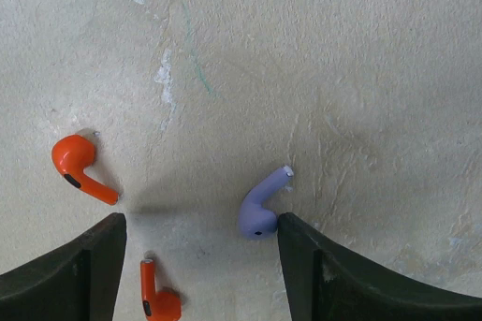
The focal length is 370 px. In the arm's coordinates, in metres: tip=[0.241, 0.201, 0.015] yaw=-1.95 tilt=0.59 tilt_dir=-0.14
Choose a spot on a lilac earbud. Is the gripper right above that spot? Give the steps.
Lilac earbud: at (257, 222)
Where the gripper would land: (204, 215)
Error right in the image: about 0.023 m
Error up in the image: about -0.001 m
Image right, in the arm's axes = (cos(yaw), sin(yaw)) = (cos(-1.95), sin(-1.95)) = (-0.370, -0.929)
Image up, in the arm's axes = (-sin(yaw), cos(yaw)) = (0.929, -0.370)
Move = error right * image right + error up * image up = 0.023 * (-0.370, -0.929) + (-0.001) * (0.929, -0.370) = (-0.009, -0.021) m
Goal = tip + move = (0.241, 0.201) + (-0.009, -0.021) = (0.232, 0.180) m
Distance to move = sqrt((-0.009)^2 + (-0.021)^2) = 0.023 m
Lined up (within 0.02 m)? 0.023 >= 0.02, so no
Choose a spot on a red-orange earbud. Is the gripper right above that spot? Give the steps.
Red-orange earbud: at (72, 153)
Where the gripper would land: (204, 215)
Error right in the image: about -0.048 m
Error up in the image: about 0.028 m
Image right, in the arm's axes = (cos(yaw), sin(yaw)) = (cos(-1.95), sin(-1.95)) = (-0.370, -0.929)
Image up, in the arm's axes = (-sin(yaw), cos(yaw)) = (0.929, -0.370)
Move = error right * image right + error up * image up = -0.048 * (-0.370, -0.929) + 0.028 * (0.929, -0.370) = (0.044, 0.034) m
Goal = tip + move = (0.241, 0.201) + (0.044, 0.034) = (0.285, 0.235) m
Distance to move = sqrt(0.044^2 + 0.034^2) = 0.056 m
Lined up (within 0.02 m)? 0.056 >= 0.02, so no
